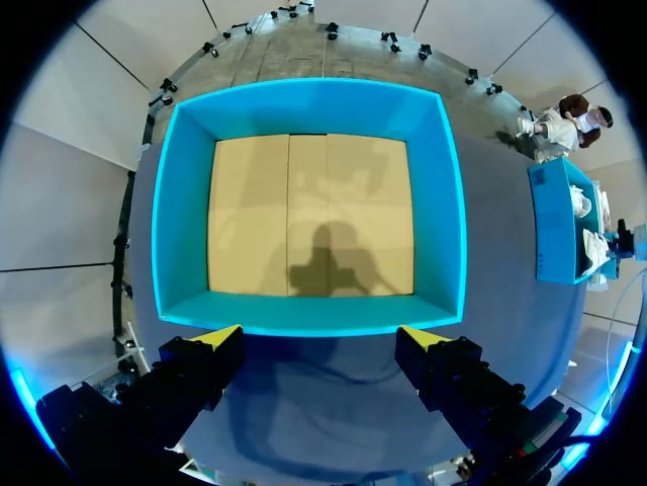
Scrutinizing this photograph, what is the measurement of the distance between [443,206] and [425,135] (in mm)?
118

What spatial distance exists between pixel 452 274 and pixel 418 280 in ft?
0.35

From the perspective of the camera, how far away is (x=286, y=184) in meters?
0.34

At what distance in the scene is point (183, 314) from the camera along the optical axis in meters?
0.21

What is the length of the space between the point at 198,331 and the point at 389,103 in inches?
19.73

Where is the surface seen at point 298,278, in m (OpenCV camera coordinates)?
(-0.037, 0.049, 0.339)

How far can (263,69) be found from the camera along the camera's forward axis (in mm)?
1131

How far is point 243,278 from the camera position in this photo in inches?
13.34

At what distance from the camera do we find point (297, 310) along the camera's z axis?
0.27m

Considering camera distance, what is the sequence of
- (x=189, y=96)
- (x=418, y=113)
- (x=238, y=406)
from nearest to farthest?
(x=418, y=113) → (x=238, y=406) → (x=189, y=96)

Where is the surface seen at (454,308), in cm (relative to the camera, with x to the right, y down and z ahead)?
(15.9, 7.2, 21.3)

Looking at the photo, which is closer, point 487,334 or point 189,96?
point 487,334

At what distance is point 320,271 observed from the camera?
340 mm

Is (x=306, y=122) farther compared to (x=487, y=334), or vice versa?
(x=487, y=334)

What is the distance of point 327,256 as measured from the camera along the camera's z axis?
1.115ft

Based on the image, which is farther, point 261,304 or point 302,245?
point 302,245

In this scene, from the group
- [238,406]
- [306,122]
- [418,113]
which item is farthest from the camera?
[238,406]

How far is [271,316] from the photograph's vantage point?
9.46 inches

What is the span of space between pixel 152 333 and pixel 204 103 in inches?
18.43

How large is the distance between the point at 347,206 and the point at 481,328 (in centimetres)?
39.2

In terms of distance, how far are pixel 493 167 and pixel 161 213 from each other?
62.9 centimetres

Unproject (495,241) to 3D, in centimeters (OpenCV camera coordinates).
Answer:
(37.3, -1.4, 34.6)

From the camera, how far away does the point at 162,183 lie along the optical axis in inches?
8.21
